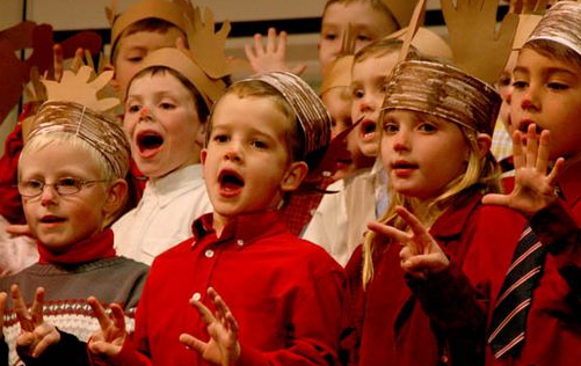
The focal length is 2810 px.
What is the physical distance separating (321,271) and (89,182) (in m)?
1.13

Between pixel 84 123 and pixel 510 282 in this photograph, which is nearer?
pixel 510 282

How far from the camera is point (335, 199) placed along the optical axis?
722 centimetres

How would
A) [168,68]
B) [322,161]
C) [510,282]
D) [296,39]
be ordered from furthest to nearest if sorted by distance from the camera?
[296,39], [168,68], [322,161], [510,282]

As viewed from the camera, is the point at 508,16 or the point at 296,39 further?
the point at 296,39

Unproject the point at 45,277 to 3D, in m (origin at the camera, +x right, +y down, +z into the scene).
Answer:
(-0.58, 0.22, 6.69)

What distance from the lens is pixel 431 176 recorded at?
577 cm

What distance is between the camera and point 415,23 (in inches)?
244

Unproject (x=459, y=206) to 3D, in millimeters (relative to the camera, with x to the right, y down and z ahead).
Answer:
(344, 48, 5713)

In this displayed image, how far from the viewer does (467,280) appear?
526 centimetres

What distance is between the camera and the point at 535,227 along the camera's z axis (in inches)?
194

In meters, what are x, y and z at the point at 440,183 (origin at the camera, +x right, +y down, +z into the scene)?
(0.31, 0.00, 5.79)

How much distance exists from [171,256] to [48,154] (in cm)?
70

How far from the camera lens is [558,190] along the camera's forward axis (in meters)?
5.48

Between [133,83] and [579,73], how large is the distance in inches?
107

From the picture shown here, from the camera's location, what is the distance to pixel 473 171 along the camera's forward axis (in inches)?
226

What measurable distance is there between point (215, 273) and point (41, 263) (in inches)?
40.3

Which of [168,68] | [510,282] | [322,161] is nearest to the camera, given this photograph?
[510,282]

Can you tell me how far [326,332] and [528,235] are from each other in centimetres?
47

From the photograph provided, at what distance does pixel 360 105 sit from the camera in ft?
23.6

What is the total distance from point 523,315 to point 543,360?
17 centimetres

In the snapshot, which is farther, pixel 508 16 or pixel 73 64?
pixel 73 64

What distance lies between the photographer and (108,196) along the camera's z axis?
685 centimetres
